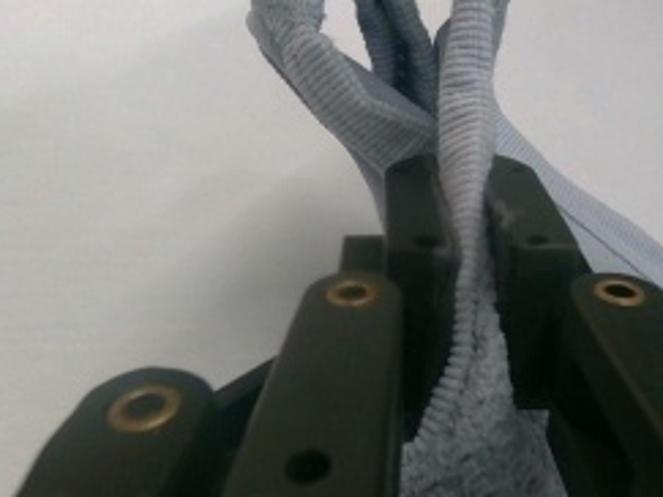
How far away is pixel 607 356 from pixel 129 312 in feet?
0.414

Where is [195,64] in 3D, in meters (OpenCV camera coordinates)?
(-0.046, -0.063, 0.211)

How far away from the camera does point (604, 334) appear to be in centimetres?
6.9

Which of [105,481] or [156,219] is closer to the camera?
[105,481]

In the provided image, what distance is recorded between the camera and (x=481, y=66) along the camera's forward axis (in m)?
0.103

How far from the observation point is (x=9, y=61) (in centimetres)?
19.2

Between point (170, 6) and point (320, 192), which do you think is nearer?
point (320, 192)

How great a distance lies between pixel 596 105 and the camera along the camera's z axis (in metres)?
0.264

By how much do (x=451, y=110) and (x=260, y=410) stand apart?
6.5cm

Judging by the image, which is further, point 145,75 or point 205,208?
point 145,75

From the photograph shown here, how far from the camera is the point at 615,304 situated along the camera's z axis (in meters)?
0.074

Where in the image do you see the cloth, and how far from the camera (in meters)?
(476, 181), 0.102 meters

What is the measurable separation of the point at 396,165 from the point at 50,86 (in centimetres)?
12.7

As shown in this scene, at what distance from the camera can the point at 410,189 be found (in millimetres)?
102

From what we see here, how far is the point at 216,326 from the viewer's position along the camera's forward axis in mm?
164

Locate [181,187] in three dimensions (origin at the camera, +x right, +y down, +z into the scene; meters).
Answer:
(-0.044, -0.018, 0.184)

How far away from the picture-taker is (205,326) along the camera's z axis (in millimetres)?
163

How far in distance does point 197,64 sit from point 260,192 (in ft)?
0.181
